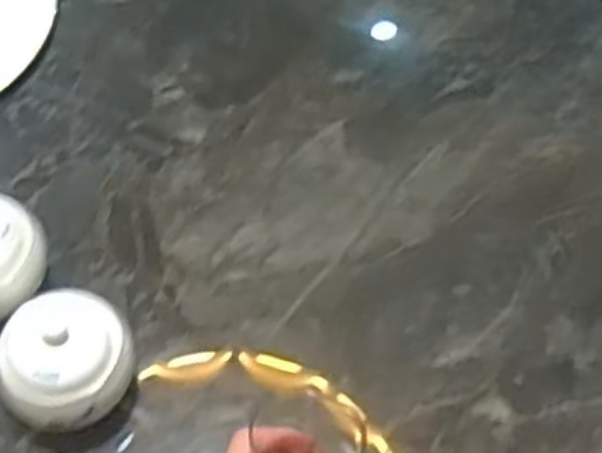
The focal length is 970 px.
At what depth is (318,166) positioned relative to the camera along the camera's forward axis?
0.898 meters

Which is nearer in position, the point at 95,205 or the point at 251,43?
the point at 95,205

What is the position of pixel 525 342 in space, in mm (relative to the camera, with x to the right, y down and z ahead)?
(184, 95, 811)

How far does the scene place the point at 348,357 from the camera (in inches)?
31.35

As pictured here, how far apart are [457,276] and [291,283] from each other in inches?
5.61

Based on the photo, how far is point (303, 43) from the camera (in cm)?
96.3

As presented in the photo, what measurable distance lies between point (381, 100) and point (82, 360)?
0.404 metres

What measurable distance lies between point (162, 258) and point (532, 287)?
317mm

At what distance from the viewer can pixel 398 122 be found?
0.925m

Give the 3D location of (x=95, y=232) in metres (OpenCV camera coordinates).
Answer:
(-0.181, 0.005, 0.840)

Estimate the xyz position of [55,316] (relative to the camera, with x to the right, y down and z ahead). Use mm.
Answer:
(-180, 66, 694)

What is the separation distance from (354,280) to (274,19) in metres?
0.297

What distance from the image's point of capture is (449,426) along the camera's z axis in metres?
0.769

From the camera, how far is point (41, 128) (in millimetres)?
896

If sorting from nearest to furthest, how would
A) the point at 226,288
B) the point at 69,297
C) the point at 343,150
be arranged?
1. the point at 69,297
2. the point at 226,288
3. the point at 343,150

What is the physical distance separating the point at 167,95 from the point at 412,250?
278 millimetres

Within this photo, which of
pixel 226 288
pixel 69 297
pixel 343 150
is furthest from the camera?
pixel 343 150

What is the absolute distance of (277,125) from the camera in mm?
917

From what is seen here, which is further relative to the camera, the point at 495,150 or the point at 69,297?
the point at 495,150

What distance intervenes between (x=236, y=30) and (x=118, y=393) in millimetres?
411

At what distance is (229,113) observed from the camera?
36.27 inches

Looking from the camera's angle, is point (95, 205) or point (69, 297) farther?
point (95, 205)

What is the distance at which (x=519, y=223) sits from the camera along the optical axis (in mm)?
867
